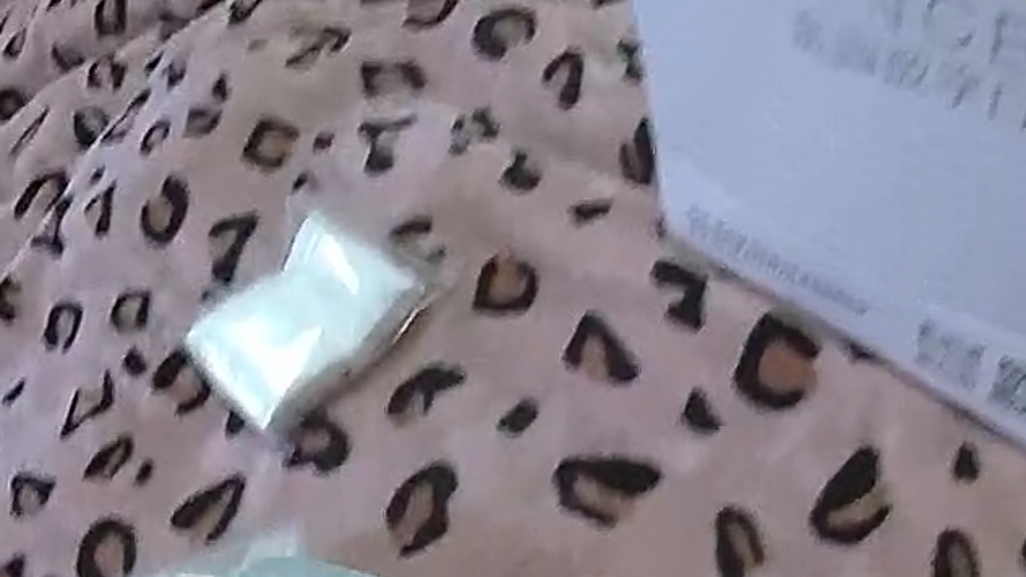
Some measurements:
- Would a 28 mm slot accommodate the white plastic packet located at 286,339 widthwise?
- No.
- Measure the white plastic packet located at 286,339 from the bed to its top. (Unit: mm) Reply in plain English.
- The white plastic packet located at 286,339 stands 32 mm high.
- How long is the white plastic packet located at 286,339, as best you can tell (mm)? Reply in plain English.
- Tip to tip, the white plastic packet located at 286,339 measures about 94 mm.
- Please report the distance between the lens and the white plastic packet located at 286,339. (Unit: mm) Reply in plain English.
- In camera coordinates, the white plastic packet located at 286,339 has a depth of 424 mm.
